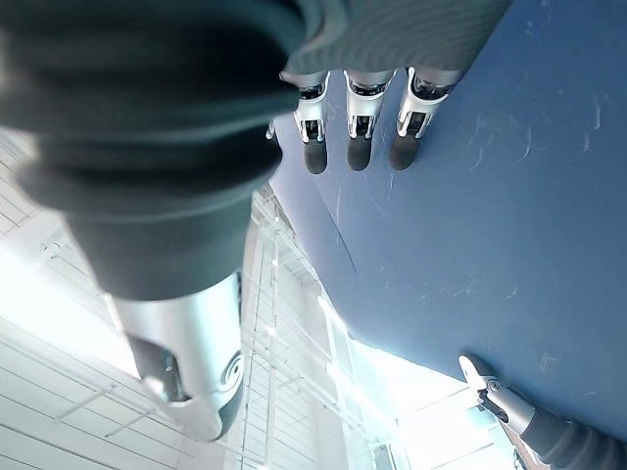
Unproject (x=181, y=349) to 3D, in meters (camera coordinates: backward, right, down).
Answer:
(-0.072, -0.027, 0.023)

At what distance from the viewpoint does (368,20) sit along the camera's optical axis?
0.208 ft

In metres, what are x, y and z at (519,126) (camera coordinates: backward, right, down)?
(-0.177, 0.126, -0.071)

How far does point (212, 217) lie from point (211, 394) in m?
0.05

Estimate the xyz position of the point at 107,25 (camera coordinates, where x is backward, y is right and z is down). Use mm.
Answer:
(-42, -26, -31)

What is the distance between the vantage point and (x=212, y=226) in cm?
6.2

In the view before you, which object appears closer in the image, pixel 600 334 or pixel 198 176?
pixel 198 176

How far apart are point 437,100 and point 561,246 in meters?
0.14

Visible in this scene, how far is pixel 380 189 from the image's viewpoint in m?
0.24

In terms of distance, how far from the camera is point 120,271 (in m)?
0.06

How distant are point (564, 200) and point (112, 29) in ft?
0.76

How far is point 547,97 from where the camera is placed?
16.3 cm

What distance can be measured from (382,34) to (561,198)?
0.18 metres

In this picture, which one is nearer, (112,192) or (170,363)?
(112,192)

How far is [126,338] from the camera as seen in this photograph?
0.237ft

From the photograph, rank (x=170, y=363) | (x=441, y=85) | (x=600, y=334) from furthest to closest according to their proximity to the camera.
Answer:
(x=600, y=334)
(x=441, y=85)
(x=170, y=363)

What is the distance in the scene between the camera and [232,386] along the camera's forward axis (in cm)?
8.3

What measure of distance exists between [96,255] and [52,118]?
25mm

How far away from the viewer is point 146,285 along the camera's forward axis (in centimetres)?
6.3

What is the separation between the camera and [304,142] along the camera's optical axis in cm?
17.5

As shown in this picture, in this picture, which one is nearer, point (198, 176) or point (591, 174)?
point (198, 176)

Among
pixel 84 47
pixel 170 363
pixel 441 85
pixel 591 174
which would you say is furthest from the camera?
pixel 591 174
